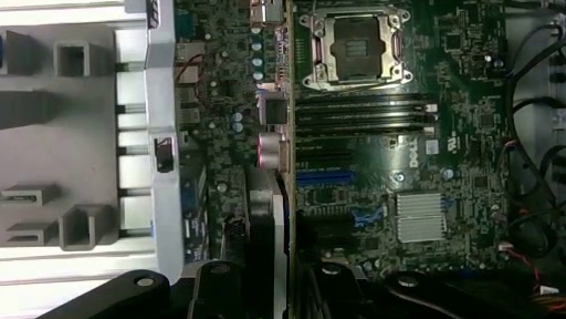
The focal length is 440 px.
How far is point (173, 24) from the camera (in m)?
0.260
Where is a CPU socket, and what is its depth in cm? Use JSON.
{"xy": [355, 45], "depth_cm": 39.7}
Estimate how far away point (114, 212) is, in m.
0.413
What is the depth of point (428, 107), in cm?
38.8
